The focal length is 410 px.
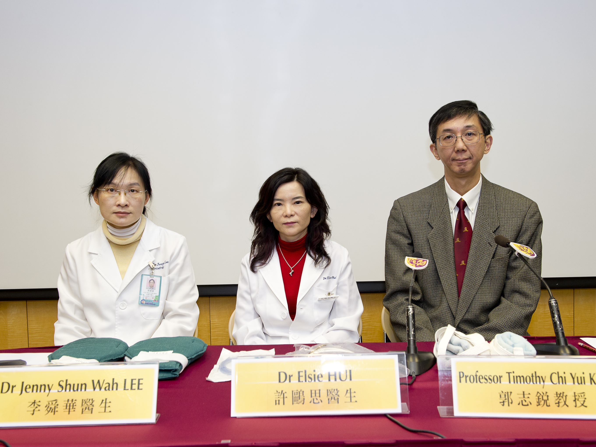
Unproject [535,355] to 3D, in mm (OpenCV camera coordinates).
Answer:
(564, 315, 966)

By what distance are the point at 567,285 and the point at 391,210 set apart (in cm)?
157

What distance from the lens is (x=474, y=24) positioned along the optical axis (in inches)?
104

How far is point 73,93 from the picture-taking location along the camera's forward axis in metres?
2.62

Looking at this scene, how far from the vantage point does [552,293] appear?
2.82 metres

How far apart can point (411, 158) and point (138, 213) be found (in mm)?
1770

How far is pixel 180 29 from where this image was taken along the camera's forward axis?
8.50 ft

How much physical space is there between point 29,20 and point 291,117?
5.73 ft

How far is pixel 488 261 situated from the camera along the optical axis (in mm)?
1842

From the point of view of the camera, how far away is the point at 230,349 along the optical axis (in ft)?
4.66

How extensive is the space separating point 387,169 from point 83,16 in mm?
2172

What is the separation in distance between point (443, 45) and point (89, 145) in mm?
2390

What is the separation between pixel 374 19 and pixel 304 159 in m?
1.00

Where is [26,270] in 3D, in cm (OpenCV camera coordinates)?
(-178, 31, 269)

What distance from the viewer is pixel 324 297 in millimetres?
1902

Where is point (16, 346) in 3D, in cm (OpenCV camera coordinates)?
(-190, 83, 277)

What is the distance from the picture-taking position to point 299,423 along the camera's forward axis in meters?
0.89

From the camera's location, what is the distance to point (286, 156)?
8.93ft
